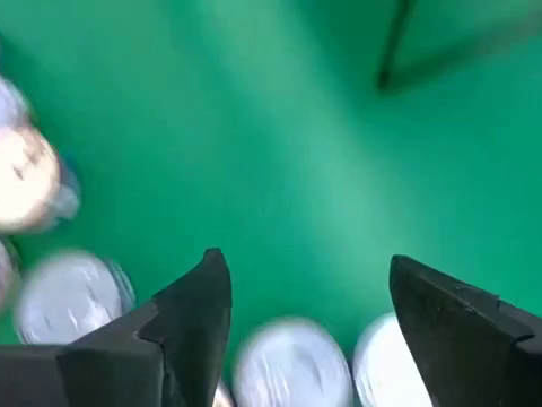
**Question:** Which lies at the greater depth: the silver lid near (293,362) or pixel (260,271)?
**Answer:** pixel (260,271)

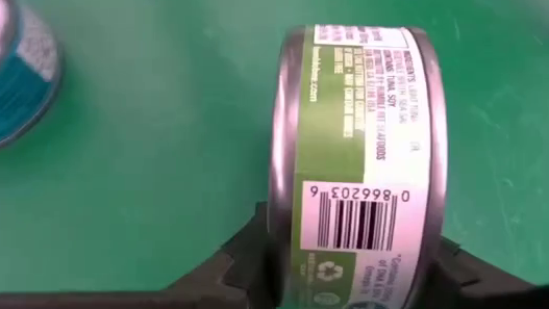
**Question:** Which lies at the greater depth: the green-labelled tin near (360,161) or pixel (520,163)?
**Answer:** pixel (520,163)

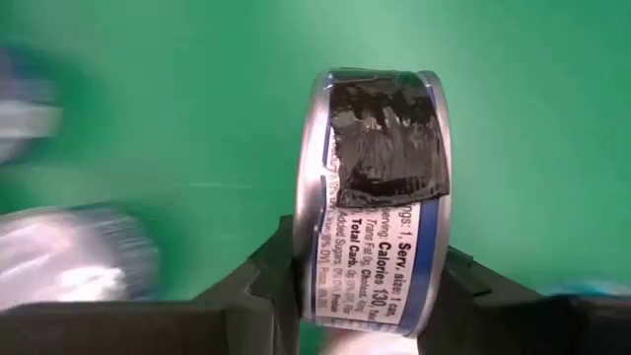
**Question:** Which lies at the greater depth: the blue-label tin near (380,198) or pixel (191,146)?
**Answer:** pixel (191,146)

